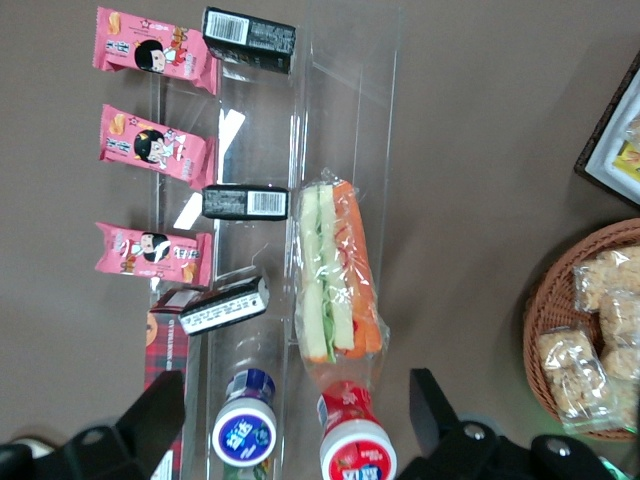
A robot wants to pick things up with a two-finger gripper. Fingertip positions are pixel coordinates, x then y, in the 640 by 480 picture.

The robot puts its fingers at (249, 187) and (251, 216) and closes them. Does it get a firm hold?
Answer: No

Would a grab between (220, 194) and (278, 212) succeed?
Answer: No

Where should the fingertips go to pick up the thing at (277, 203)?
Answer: [[250, 173], [250, 229]]

